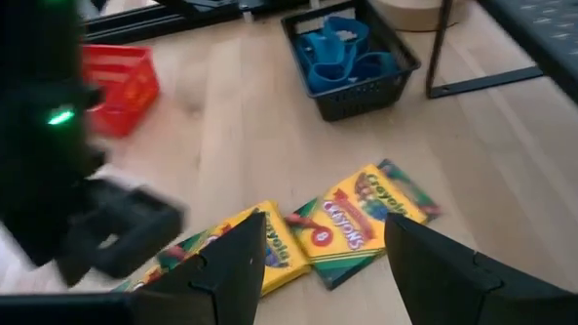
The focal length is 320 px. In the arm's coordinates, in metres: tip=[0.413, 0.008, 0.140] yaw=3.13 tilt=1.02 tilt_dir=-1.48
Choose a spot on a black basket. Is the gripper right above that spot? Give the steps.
Black basket: at (371, 95)
Spot straight below the gripper: (350, 323)
Gap right in the picture ≈ 0.043 m
Gap up in the picture ≈ 0.206 m
Picture right, in the arm's axes = (cos(yaw), sin(yaw)) = (cos(3.13), sin(3.13)) = (-1.000, 0.012)
Picture up, in the arm's axes = (-sin(yaw), cos(yaw)) = (-0.012, -1.000)
Move = gap right × picture right + gap up × picture up = 0.043 × (-1.000, 0.012) + 0.206 × (-0.012, -1.000) = (-0.045, -0.205) m
Goal = tip + move = (0.413, 0.008) + (-0.045, -0.205) = (0.368, -0.197) m
Distance to move = √((-0.045)² + (-0.205)²) = 0.210 m
Lined up (within 0.02 m)? 0.210 ≥ 0.02, so no
